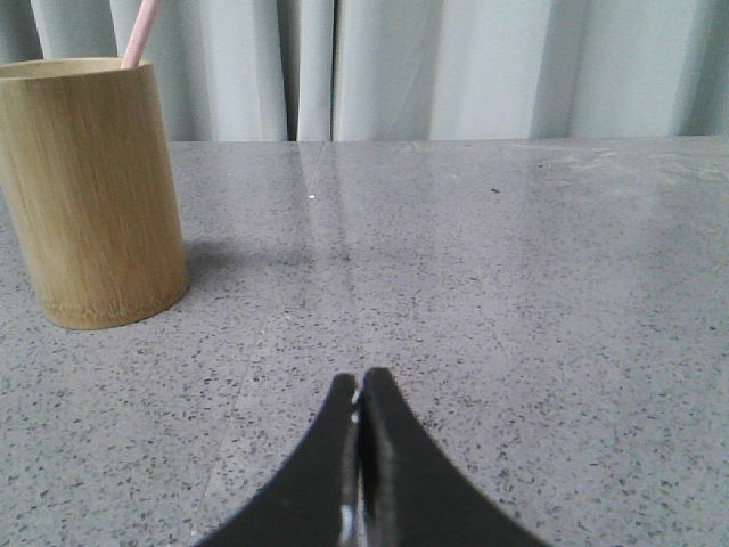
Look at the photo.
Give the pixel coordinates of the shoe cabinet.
I can't tell, because I don't see any shoe cabinet.
What's the distance to the spot at [477, 515] from the camera position? Roughly is fine. Answer in a sentence.
I'd estimate 66 mm.
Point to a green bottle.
I don't see any green bottle in this image.
Distance between the spot at [514, 290] and the spot at [162, 204] please
Roughly is fine. Tell me briefly.
Roughly 204 mm.
Locate the holder and estimate the distance from the camera (mm).
[97, 194], 269 mm
